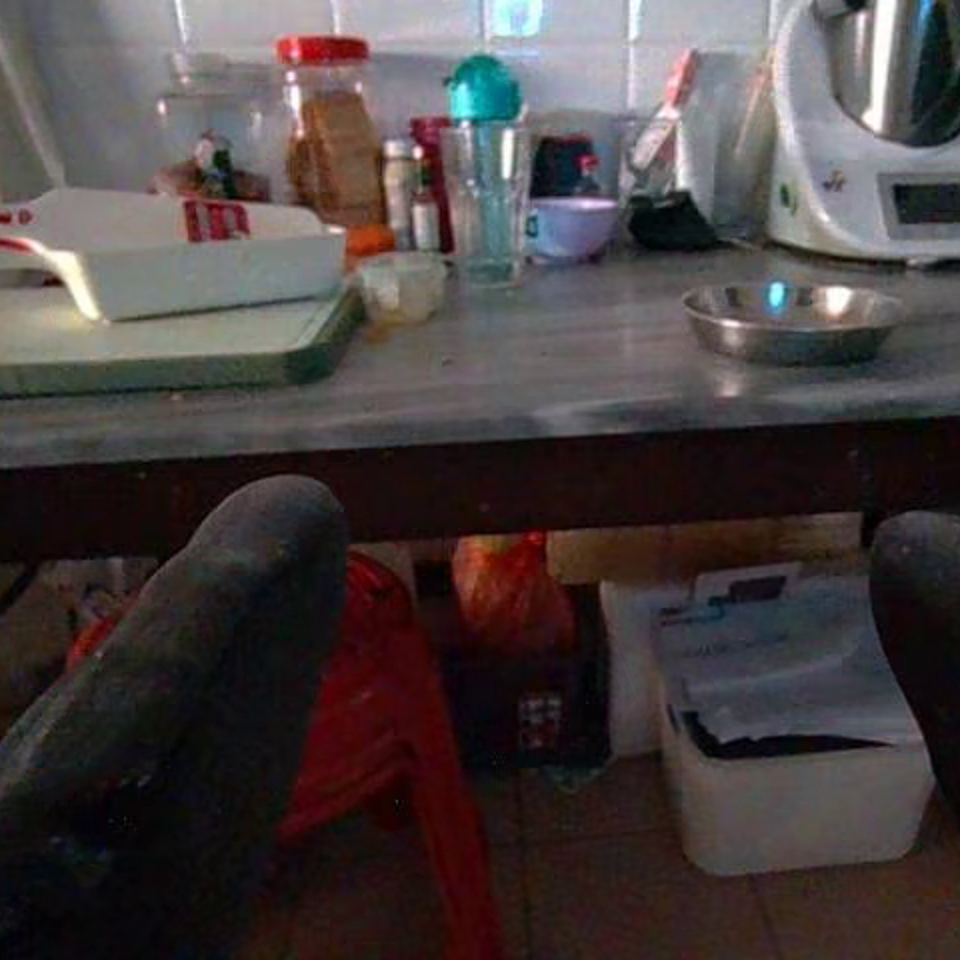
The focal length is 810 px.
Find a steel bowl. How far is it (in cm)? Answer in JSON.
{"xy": [831, 311], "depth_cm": 59.7}
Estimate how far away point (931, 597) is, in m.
0.09
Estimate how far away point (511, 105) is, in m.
0.79
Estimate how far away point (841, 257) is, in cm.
87.7
